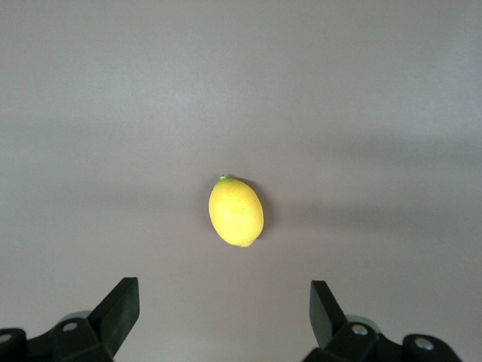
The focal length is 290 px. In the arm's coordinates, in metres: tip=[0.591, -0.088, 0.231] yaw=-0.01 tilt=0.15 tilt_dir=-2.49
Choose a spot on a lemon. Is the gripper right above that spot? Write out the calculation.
Lemon: at (236, 216)
Spot straight below the gripper: (254, 207)
Error right in the picture ≈ -0.021 m
Error up in the picture ≈ -0.010 m
Picture right, in the arm's axes = (cos(yaw), sin(yaw)) = (cos(-0.01), sin(-0.01)) = (1.000, -0.010)
Picture up, in the arm's axes = (-sin(yaw), cos(yaw)) = (0.010, 1.000)
Move = error right * picture right + error up * picture up = -0.021 * (1.000, -0.010) + (-0.010) * (0.010, 1.000) = (-0.021, -0.010) m
Target = tip + move = (0.591, -0.088) + (-0.021, -0.010) = (0.570, -0.098) m
Length of the move = sqrt((-0.021)^2 + (-0.010)^2) = 0.023 m
Lined up (within 0.02 m)? 0.023 >= 0.02, so no
